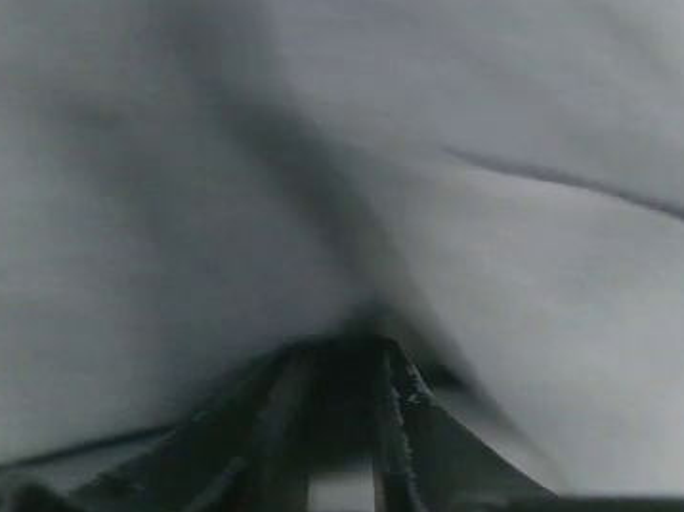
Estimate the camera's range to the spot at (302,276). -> 14.1 cm
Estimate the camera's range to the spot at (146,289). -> 13.2 cm
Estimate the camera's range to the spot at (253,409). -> 10.3 cm
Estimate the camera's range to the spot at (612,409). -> 20.0 cm
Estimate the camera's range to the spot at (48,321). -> 12.9 cm
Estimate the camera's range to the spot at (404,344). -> 16.0 cm
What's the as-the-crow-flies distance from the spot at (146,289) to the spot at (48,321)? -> 1.7 cm
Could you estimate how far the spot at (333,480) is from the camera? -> 17.3 cm
